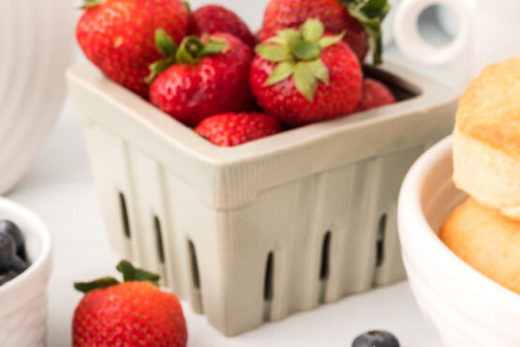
Sanity check: how long is the green cardboard berry basket near (257,197) really in inches? Roughly is fine. 4 in
Tell me the distance from the viewpoint to the strawberry in green basket near (128,25). In inches, please. Roughly is fine. 22 in
